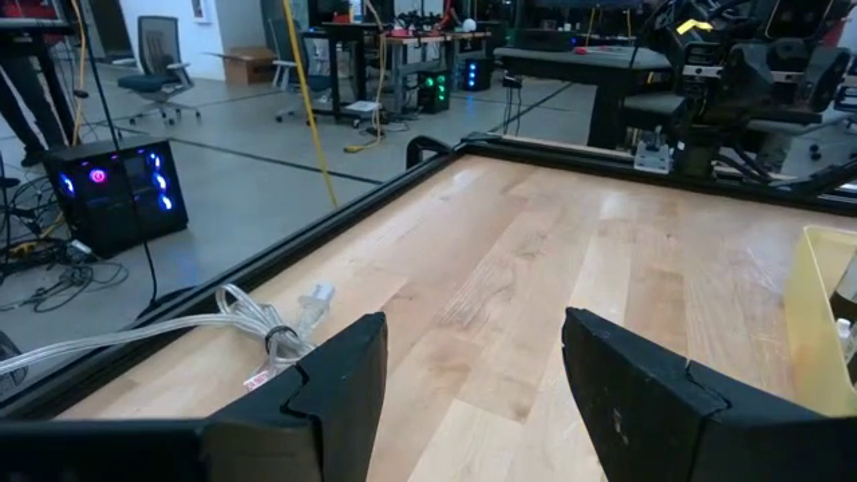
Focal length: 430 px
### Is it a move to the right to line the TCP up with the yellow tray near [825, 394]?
Yep.

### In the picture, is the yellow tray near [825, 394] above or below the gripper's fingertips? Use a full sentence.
The yellow tray near [825, 394] appears below the gripper's fingertips in the picture.

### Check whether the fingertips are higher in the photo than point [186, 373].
Yep.

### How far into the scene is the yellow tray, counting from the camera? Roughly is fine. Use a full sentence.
Relative to the camera, the yellow tray sits at a depth of 0.25 metres.

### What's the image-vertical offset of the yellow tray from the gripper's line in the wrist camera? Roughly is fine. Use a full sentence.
The TCP, moving up or down in the tool frame to center on the yellow tray, needs to go 0.11 metres down.

